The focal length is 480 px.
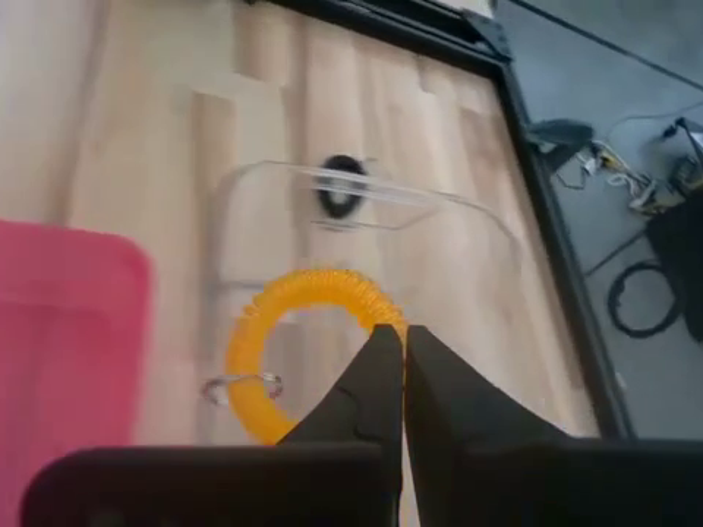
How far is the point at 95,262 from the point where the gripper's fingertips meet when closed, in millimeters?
170

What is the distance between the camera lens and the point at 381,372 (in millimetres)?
80

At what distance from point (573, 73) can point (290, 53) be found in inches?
105.79

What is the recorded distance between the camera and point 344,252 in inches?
13.40

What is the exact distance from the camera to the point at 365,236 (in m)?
0.35

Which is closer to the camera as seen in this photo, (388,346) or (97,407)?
(388,346)

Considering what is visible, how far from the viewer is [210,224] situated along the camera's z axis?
0.30 m

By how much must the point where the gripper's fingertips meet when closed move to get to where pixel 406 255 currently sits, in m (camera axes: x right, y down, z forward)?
(0.031, -0.025, 0.255)

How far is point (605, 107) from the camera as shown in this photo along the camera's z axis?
2.60 metres

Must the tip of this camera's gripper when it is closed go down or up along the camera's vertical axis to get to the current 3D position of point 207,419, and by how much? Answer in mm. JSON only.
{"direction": "down", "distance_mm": 65}

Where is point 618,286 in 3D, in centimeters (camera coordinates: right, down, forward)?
(107.2, 9.1, 188.5)

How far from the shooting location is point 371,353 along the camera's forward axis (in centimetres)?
8.9

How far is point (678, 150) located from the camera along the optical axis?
9.079ft

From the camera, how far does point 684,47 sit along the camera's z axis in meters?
3.61

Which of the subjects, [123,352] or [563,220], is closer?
[123,352]

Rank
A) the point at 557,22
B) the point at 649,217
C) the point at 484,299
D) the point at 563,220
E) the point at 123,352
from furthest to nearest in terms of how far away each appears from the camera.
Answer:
the point at 557,22 > the point at 649,217 > the point at 563,220 > the point at 484,299 > the point at 123,352

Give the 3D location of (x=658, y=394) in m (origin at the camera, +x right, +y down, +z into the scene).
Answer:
(1.119, 0.478, 1.706)

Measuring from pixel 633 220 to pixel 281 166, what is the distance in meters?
2.30

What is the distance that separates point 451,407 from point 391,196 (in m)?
0.33

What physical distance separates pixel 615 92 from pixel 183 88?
3.04m

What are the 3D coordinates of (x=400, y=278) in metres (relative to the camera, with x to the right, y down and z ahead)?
(0.036, 0.011, 0.352)

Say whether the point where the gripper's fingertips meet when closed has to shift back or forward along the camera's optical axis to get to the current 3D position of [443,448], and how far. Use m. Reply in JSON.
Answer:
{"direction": "back", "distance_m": 0.041}

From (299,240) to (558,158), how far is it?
33.5cm

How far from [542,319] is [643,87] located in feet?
10.74

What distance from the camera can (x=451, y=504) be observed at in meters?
0.07

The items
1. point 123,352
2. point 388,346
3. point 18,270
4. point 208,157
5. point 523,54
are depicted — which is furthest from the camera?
point 523,54

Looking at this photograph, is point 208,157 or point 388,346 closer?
point 388,346
